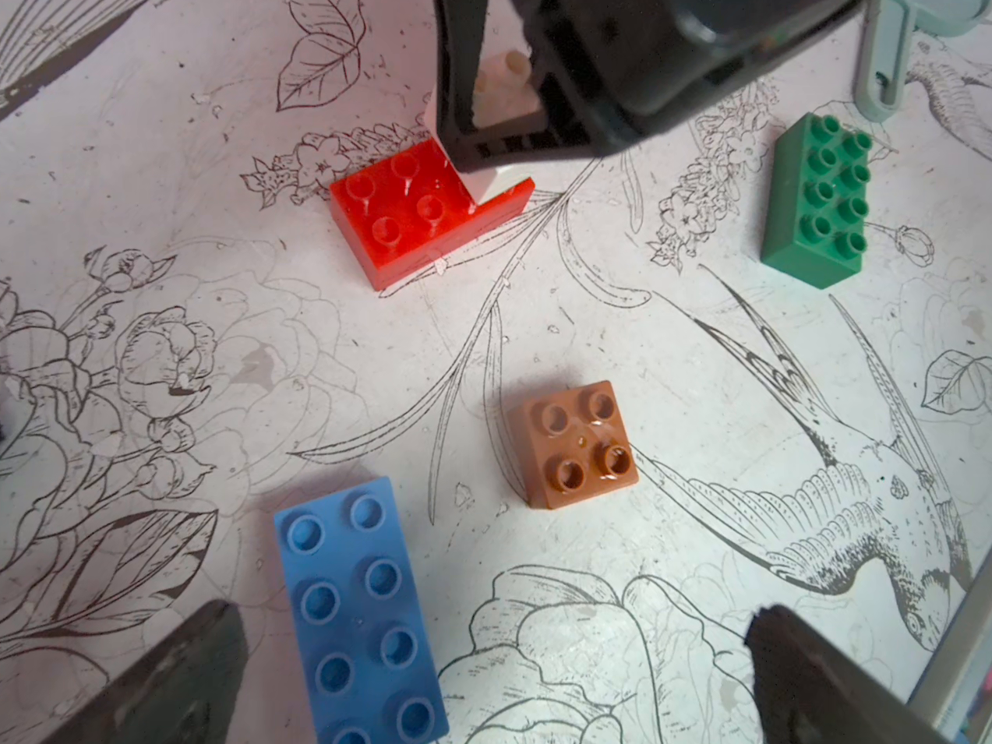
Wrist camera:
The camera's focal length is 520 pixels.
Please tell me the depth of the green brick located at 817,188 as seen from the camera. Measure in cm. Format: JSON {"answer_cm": 21.8}
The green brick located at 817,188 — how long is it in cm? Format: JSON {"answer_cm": 7.1}
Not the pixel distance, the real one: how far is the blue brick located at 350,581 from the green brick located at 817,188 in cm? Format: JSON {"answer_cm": 22.4}
